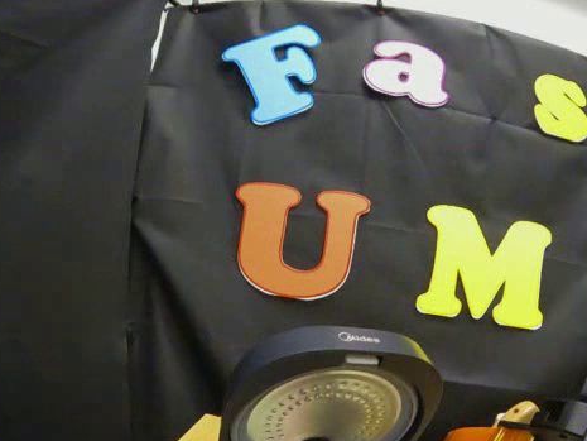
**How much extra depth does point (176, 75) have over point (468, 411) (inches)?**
About 8.6 inches

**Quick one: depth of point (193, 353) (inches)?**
About 35.8 inches

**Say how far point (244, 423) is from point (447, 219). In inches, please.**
About 29.4 inches

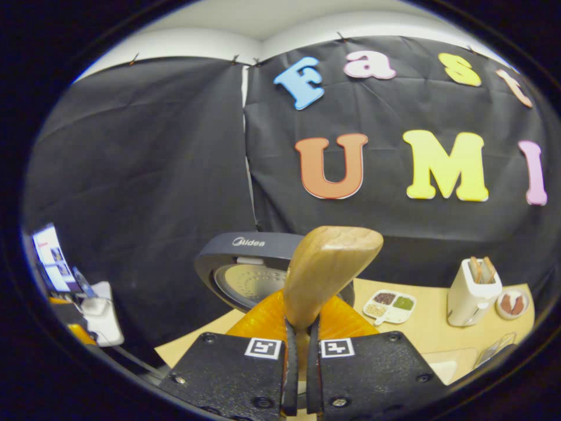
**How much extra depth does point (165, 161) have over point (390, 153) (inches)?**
About 5.8 inches

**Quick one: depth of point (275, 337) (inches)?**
About 3.0 inches

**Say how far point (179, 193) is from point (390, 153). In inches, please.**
About 37.8 inches

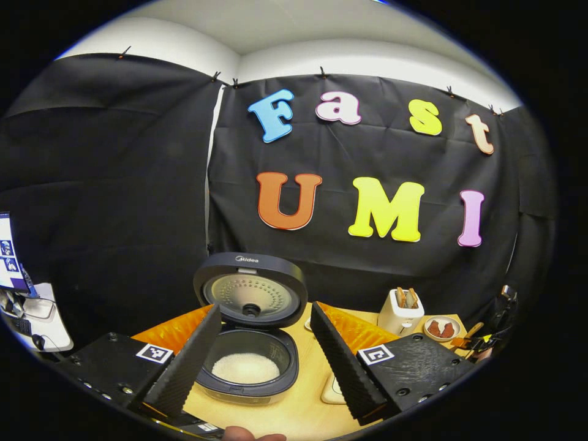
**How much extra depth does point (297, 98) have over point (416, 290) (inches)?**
About 4.5 inches

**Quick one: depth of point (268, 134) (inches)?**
About 34.7 inches

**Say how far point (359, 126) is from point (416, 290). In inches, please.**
About 34.7 inches

